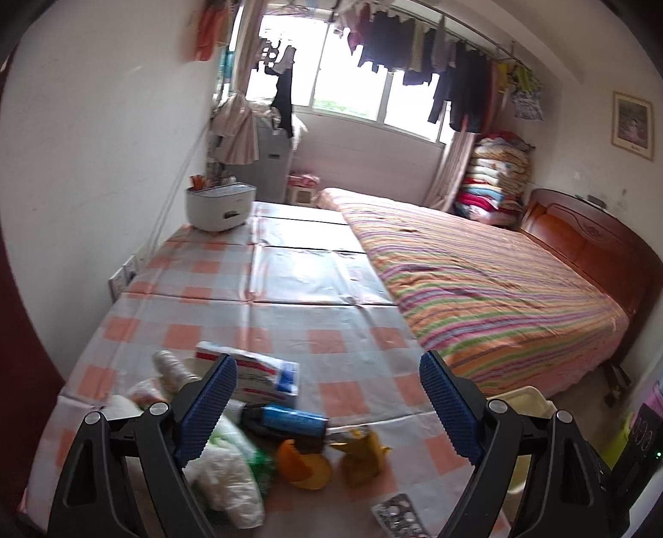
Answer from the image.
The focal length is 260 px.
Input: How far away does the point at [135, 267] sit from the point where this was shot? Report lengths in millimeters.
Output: ~727 millimetres
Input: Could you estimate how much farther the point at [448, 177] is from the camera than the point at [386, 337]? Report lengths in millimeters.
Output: ~2300 millimetres
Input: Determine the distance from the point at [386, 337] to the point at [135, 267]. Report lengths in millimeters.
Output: ~841 millimetres
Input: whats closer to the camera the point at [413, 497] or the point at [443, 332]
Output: The point at [413, 497]
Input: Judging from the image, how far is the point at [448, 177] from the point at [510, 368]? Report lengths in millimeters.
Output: ~2790 millimetres
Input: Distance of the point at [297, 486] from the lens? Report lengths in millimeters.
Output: ~182 millimetres
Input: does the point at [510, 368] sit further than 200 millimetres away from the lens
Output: Yes
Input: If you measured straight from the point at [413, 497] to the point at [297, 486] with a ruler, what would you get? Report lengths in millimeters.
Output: ~129 millimetres
